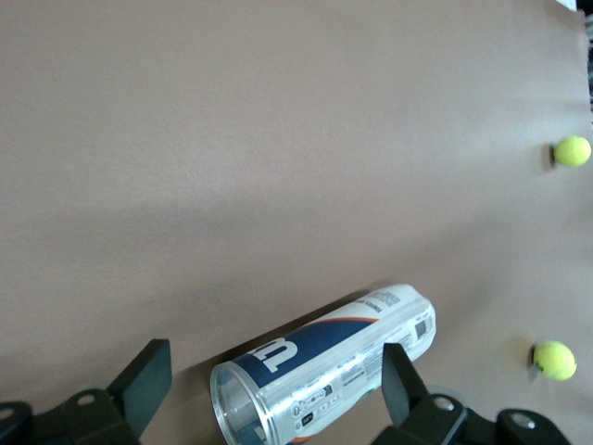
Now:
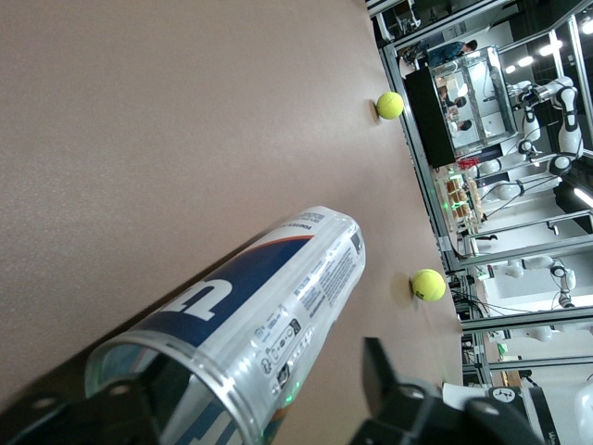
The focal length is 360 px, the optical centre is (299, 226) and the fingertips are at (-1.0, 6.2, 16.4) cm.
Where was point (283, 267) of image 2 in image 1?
[338, 344]
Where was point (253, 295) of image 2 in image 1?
[306, 362]
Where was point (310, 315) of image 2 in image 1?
[344, 384]
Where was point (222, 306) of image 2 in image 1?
[285, 365]
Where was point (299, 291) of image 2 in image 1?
[342, 366]
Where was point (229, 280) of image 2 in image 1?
[297, 345]
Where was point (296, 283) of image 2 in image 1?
[342, 359]
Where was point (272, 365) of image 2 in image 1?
[301, 411]
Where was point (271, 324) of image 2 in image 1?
[310, 385]
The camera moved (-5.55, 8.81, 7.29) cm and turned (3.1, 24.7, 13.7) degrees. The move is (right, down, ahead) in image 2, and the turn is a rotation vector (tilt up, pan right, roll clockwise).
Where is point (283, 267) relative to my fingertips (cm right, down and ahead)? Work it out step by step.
Match in image 1: (338, 344)
Lens distortion: small
Corrected for the turn = (338, 344) rotated by (-3.1, -24.7, -13.7) degrees = (211, 376)
Shift in y = 376 - 267 = 109 px
Pixels from centre = 376 - 226 = 150 px
Depth = (focal length * move down - pixels from centre * move ahead) / shift = (360 * 8.81 - 150 * 7.29) / 109 = (3171.6 - 1093.5) / 109 = 2078.1 / 109 = 19.1 cm
Right of the camera = (x - centre x) * depth / focal length = (283 - 299) * 19.1 / 360 = -0.8 cm
Down from the camera = (y - centre y) * depth / focal length = (267 - 226) * 19.1 / 360 = 2.2 cm
From the fingertips = (right, down, depth) - fingertips = (-0.8, 2.2, 19.1) - (-1.0, 6.2, 16.4) = (0.2, -4.0, 2.7) cm
Between the fingers? no
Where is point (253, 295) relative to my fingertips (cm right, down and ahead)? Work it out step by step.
Match in image 1: (306, 362)
Lens distortion: small
Corrected for the turn = (306, 362) rotated by (-3.1, -24.7, -13.7) degrees = (181, 409)
Shift in y = 409 - 295 = 114 px
Pixels from centre = 409 - 226 = 183 px
Depth = (focal length * move down - pixels from centre * move ahead) / shift = (360 * 8.81 - 183 * 7.29) / 114 = (3171.6 - 1334.07) / 114 = 1837.53 / 114 = 16.1 cm
Right of the camera = (x - centre x) * depth / focal length = (253 - 299) * 16.1 / 360 = -2.1 cm
Down from the camera = (y - centre y) * depth / focal length = (295 - 226) * 16.1 / 360 = 3.1 cm
From the fingertips = (right, down, depth) - fingertips = (-2.1, 3.1, 16.1) - (-1.0, 6.2, 16.4) = (-1.1, -3.1, -0.3) cm
Between the fingers? no
